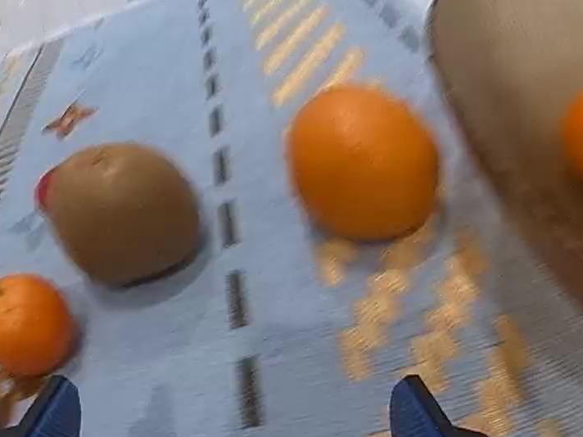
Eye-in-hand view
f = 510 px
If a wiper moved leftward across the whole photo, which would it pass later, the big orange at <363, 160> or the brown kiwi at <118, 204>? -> the brown kiwi
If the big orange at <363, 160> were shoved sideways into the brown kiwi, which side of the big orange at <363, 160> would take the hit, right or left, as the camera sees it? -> left
